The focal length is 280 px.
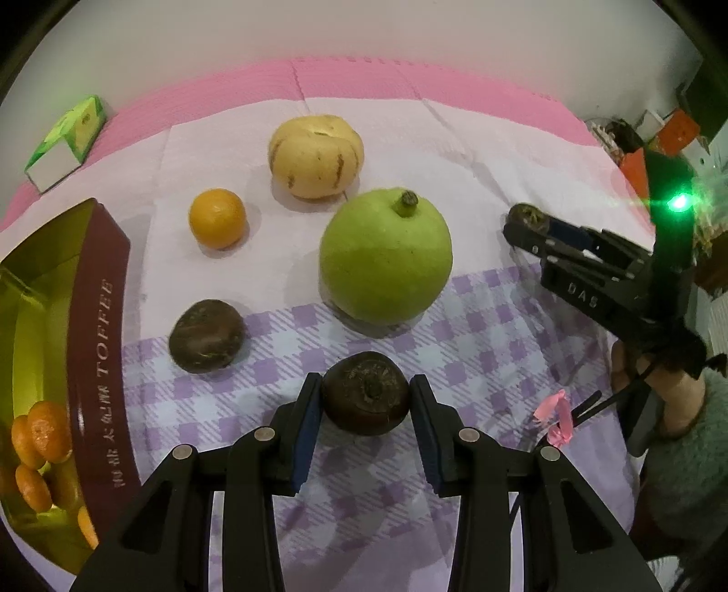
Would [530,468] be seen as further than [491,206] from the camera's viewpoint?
No

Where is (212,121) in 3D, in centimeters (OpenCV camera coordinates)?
(-15.8, -19.4, 21.0)

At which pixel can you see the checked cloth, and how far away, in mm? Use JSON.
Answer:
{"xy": [478, 319], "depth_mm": 167}

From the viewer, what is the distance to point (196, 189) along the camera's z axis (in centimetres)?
17.5

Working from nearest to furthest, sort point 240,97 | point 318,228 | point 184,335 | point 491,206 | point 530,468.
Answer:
point 530,468
point 184,335
point 318,228
point 491,206
point 240,97

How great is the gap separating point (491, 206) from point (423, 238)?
5.62 inches

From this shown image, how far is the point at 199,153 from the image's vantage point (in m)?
0.190

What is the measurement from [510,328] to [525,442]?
77 mm

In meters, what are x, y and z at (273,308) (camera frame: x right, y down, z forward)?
(-0.051, 0.000, 0.150)

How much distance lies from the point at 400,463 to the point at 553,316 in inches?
6.10

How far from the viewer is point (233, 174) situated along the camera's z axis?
18.4 cm

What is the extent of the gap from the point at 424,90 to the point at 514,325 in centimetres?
32.6

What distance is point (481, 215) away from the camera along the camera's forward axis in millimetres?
203

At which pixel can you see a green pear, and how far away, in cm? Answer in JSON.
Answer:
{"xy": [386, 255], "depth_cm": 11.0}

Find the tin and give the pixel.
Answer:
(98,319)

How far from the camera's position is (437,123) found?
0.816 feet

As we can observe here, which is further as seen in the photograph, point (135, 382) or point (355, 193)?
point (355, 193)

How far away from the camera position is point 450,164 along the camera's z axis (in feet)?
0.727

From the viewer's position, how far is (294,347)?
0.144m

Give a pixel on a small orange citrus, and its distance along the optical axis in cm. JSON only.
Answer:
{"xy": [217, 219], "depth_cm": 13.6}

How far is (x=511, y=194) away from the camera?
220 mm
